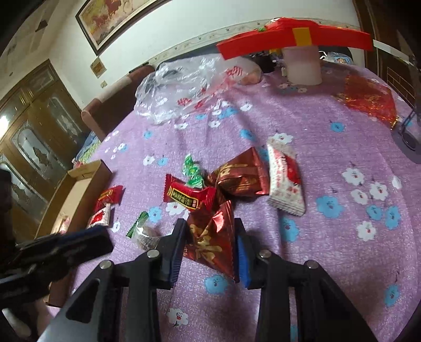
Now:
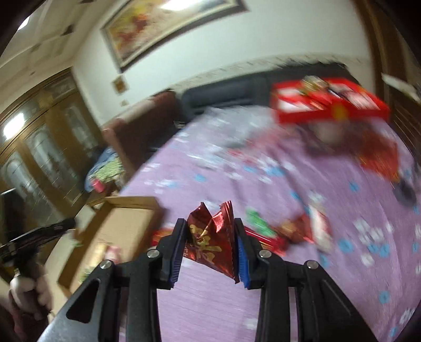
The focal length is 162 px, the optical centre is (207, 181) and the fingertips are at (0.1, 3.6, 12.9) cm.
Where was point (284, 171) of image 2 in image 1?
[237, 111]
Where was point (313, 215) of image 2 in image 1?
[273, 158]
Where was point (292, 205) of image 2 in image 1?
[240, 146]
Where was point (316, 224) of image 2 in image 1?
[277, 170]
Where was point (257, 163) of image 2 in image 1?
[210, 109]
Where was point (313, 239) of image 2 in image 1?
[270, 192]
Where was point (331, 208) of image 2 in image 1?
[303, 150]
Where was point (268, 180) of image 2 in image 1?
[218, 124]
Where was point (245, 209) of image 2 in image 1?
[185, 160]
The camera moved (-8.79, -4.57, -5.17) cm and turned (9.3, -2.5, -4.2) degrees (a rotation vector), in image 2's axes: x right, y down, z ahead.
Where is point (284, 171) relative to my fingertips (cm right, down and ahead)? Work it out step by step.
Match in image 1: (237, 111)
Lens distortion: too large to triangulate
Depth by eye ≈ 30.0 cm
Right of the camera ≈ 15.3 cm
Down from the camera ≈ -2.0 cm
Offset = (right, down, depth) - fingertips = (15.3, -2.0, 30.0) - (0.1, 3.6, 12.9) = (15.2, -5.6, 17.1) cm
Would the fingertips close on that exact spot? no
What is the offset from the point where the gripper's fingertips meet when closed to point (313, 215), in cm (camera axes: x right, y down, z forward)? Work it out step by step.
Match in image 1: (273, 158)
Lens distortion: too large to triangulate
Depth by eye ≈ 19.5 cm
Right of the camera ≈ 15.4 cm
Down from the camera ≈ 4.9 cm
Offset = (right, down, depth) - fingertips = (15.4, 4.9, 19.5) - (0.1, 3.6, 12.9) = (15.3, 1.3, 6.6) cm
Would the fingertips close on that exact spot? no
